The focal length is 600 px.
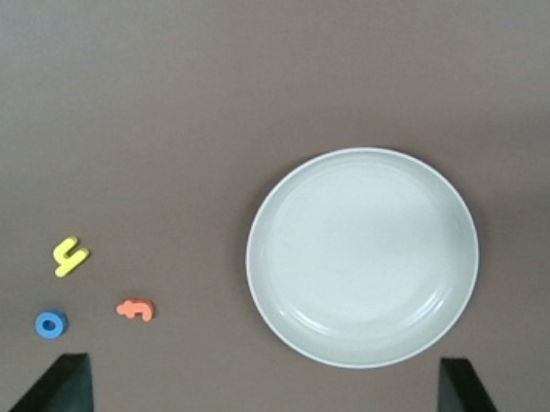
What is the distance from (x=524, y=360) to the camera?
0.551 metres

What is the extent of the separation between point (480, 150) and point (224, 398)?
328mm

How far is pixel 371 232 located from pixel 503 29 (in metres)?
0.205

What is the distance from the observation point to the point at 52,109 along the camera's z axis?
50.8 centimetres

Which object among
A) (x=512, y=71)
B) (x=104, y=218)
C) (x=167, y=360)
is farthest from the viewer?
(x=167, y=360)

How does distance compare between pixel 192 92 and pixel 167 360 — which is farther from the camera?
pixel 167 360

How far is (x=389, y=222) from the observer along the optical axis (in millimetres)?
517

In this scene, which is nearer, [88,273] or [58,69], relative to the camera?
[58,69]

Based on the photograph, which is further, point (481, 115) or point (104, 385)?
point (104, 385)

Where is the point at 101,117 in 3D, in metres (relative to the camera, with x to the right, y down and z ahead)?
(-0.147, -0.076, 0.508)

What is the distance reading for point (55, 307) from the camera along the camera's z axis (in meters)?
0.557

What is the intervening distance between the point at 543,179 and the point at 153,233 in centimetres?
34.5

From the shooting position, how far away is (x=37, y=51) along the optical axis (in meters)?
0.495

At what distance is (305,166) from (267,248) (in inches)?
3.28

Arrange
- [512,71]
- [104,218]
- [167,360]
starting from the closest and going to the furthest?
[512,71], [104,218], [167,360]

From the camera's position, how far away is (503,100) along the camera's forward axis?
0.488 metres

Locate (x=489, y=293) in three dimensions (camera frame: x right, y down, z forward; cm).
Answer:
(19.5, 7.9, 53.5)

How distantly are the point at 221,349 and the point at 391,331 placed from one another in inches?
6.16

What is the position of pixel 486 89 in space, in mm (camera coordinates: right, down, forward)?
(179, -98, 486)

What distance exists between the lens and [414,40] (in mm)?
478

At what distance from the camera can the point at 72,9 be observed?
1.589 ft

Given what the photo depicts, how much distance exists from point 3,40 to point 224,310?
298 mm

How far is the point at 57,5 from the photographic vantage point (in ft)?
1.588
